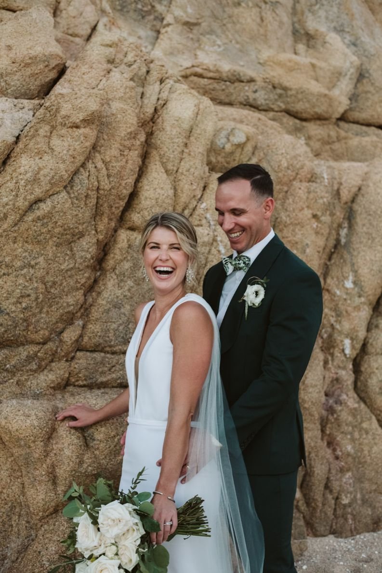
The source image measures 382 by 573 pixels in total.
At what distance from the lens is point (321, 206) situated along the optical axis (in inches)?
270

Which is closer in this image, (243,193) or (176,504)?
(176,504)

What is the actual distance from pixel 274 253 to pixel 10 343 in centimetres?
263

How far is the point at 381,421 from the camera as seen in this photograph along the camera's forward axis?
268 inches

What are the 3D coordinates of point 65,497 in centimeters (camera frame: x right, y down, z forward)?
(-76, 128, 344)

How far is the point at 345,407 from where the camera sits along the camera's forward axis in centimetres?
670

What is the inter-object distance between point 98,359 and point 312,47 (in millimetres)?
5686

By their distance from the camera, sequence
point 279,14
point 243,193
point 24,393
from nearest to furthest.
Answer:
1. point 243,193
2. point 24,393
3. point 279,14

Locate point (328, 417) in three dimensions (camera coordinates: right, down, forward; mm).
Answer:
(1614, 1540, 6676)

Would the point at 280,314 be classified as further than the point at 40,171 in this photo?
No

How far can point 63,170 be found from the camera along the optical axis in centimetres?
520

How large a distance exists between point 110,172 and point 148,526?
3.49m

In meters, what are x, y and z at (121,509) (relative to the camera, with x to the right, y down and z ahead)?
(-0.38, 1.23, 3.14)

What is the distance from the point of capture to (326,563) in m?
5.95

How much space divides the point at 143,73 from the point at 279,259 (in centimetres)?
305

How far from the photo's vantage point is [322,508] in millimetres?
6441

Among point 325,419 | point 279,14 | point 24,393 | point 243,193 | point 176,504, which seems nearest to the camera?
point 176,504

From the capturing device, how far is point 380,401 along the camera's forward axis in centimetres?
679

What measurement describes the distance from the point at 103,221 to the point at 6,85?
1590mm

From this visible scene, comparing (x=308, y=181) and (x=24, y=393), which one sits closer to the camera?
(x=24, y=393)

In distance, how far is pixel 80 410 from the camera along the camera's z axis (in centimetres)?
501

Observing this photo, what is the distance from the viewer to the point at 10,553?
493 cm

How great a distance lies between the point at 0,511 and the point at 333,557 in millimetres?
3491
